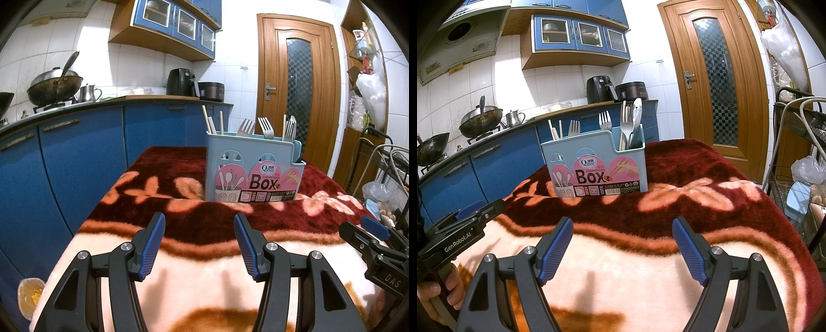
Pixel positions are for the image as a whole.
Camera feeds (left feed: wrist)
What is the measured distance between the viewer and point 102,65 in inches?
29.85

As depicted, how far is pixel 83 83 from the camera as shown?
2.299 feet

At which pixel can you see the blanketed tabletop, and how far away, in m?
(205,268), 0.147 m

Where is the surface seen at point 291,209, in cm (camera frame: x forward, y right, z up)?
(23.9, 15.7, -6.2)

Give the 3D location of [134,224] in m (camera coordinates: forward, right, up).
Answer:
(0.201, -0.093, -0.070)

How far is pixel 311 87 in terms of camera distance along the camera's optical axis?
106.0 centimetres

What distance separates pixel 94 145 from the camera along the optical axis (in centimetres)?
52.0

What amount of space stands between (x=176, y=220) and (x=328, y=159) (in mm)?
1642

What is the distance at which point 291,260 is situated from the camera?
6.4 cm

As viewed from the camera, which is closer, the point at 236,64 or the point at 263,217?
the point at 263,217

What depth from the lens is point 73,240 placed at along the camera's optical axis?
0.498 ft

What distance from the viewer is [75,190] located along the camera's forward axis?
481mm

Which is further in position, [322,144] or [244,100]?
[244,100]

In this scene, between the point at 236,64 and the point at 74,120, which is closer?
the point at 74,120

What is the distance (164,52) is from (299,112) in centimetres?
143.6

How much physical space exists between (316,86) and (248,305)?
1698mm

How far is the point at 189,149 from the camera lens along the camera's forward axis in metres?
0.541

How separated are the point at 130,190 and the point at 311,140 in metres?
1.594
